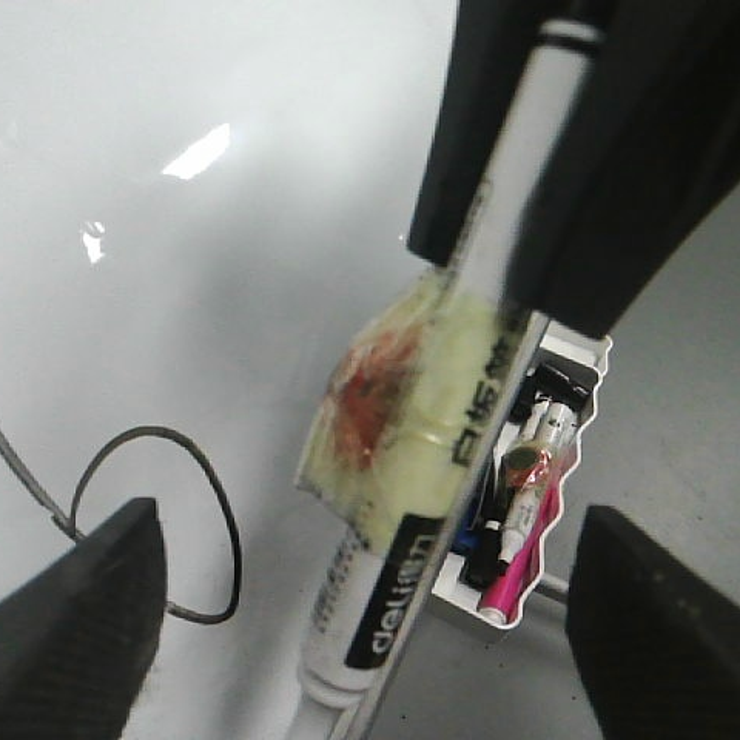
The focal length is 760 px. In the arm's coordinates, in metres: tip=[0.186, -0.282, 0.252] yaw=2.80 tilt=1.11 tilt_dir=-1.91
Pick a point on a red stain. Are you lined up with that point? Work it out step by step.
Red stain: at (370, 404)
Going straight down, the gripper lands at: (371, 555)
Offset right in the picture ≈ -0.001 m
Offset up in the picture ≈ 0.012 m
Picture right, in the arm's axes = (cos(yaw), sin(yaw)) = (cos(2.80), sin(2.80)) = (-0.942, 0.335)
Picture up, in the arm's axes = (-sin(yaw), cos(yaw)) = (-0.335, -0.942)
Move = offset right * picture right + offset up * picture up = -0.001 * (-0.942, 0.335) + 0.012 * (-0.335, -0.942) = (-0.003, -0.012) m
Target = tip + move = (0.186, -0.282) + (-0.003, -0.012) = (0.183, -0.294) m
Length of the move = sqrt((-0.003)^2 + (-0.012)^2) = 0.012 m
Lined up (within 0.02 m)? 0.012 < 0.02, so yes
